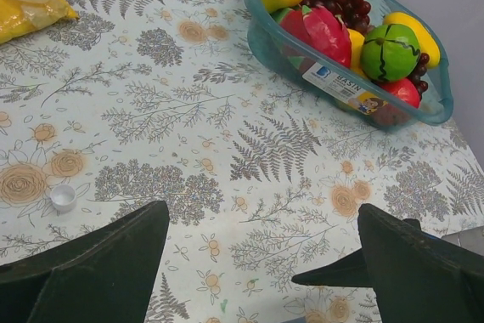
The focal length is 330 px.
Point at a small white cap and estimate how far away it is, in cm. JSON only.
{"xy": [63, 193], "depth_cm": 30.6}
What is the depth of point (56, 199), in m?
0.302
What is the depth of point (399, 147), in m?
0.562
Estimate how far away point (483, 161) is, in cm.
67.5
